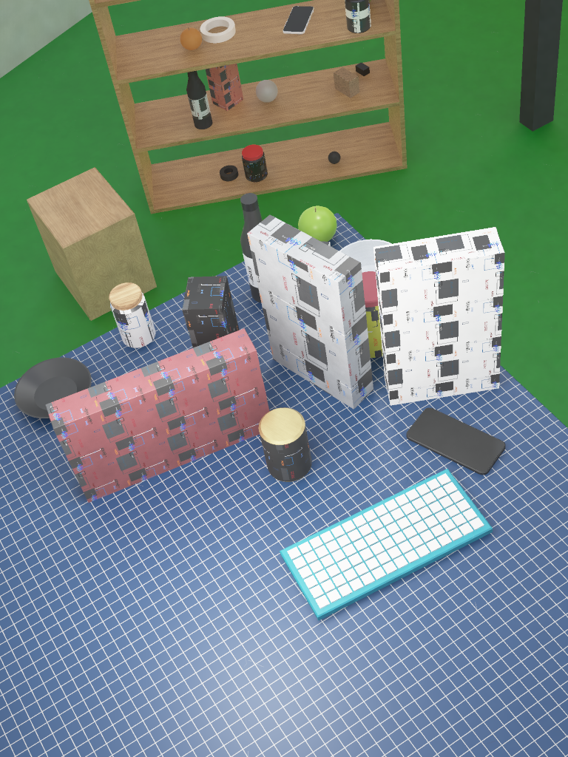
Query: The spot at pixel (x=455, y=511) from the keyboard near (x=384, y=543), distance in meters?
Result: 0.12 metres
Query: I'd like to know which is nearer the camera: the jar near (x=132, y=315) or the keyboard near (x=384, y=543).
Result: The keyboard
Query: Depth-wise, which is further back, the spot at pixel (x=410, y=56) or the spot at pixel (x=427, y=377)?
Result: The spot at pixel (x=410, y=56)
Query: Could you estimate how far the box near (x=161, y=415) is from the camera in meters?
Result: 1.70 metres
